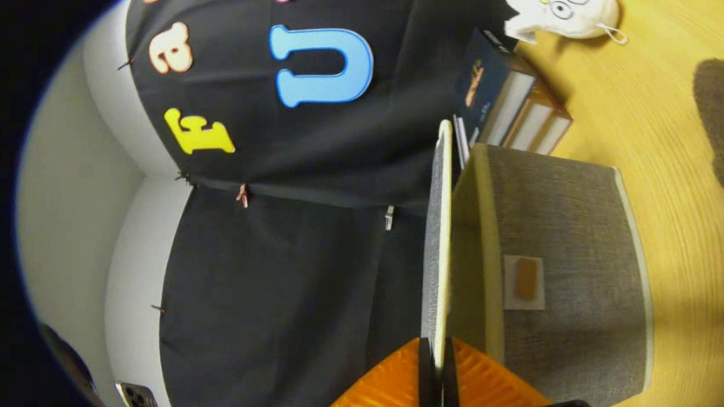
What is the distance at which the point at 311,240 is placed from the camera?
47.98 inches

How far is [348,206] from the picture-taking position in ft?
4.239

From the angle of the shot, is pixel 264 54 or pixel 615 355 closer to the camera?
pixel 615 355

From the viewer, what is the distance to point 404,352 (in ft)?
0.372

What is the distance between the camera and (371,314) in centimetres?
101.6

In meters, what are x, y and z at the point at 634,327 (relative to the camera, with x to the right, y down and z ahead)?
(0.202, 0.110, 0.122)

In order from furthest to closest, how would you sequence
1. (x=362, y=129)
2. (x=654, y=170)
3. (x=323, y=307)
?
(x=323, y=307) → (x=362, y=129) → (x=654, y=170)

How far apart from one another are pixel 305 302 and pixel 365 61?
38.72 inches

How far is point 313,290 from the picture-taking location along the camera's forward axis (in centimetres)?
109.4

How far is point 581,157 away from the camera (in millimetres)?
276

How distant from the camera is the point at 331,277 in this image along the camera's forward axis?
111.7cm

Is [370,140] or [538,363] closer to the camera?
[538,363]

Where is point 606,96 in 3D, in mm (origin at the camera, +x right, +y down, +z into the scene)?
(272, -158, 220)

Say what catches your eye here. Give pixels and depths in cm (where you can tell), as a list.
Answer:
- grey fabric storage box (566, 282): 14.6 cm
- wooden table (680, 125)
- black cloth wall (288, 282): 112.2 cm
- plain white wall (79, 203)
- phone (138, 399)
- small pale label (524, 283): 14.8 cm

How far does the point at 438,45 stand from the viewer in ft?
1.985

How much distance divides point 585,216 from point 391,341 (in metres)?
0.968

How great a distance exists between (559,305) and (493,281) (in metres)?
0.052

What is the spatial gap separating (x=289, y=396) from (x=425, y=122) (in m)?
1.235
